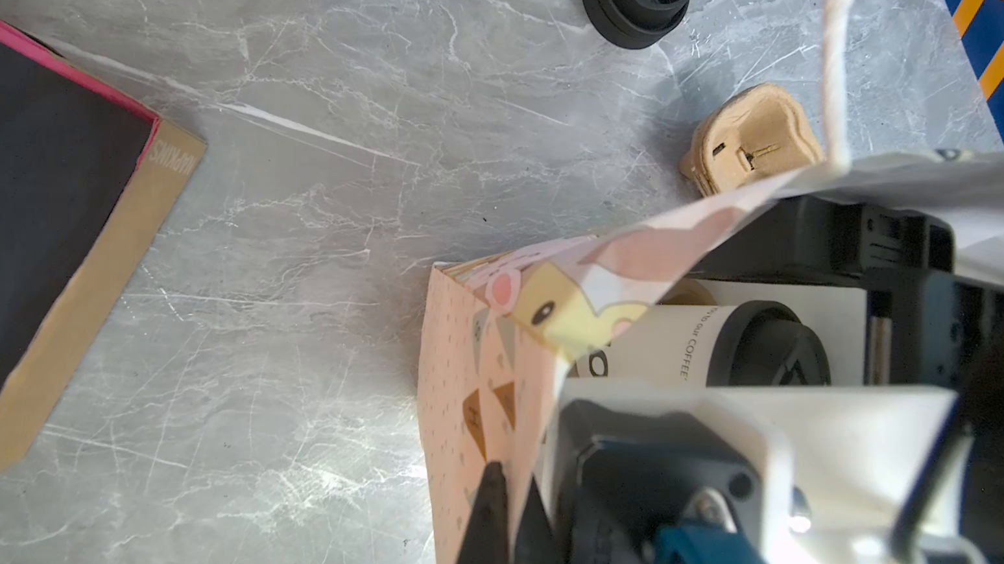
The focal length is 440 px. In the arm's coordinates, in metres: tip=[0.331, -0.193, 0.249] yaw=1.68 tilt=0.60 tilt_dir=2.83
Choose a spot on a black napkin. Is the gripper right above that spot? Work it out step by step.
Black napkin: pixel (3, 192)
Spot straight below the gripper: (425, 335)
Error right in the image ≈ -0.220 m
Error up in the image ≈ 0.082 m
Image right, in the arm's axes = (cos(yaw), sin(yaw)) = (cos(1.68), sin(1.68)) = (-0.109, 0.994)
Image up, in the arm's axes = (-sin(yaw), cos(yaw)) = (-0.994, -0.109)
Move = error right × image right + error up × image up = -0.220 × (-0.109, 0.994) + 0.082 × (-0.994, -0.109) = (-0.058, -0.228) m
Goal = tip + move = (0.331, -0.193) + (-0.058, -0.228) = (0.273, -0.421) m
Length of the move = √((-0.058)² + (-0.228)²) = 0.235 m
Lined up (within 0.02 m)? 0.235 ≥ 0.02, so no
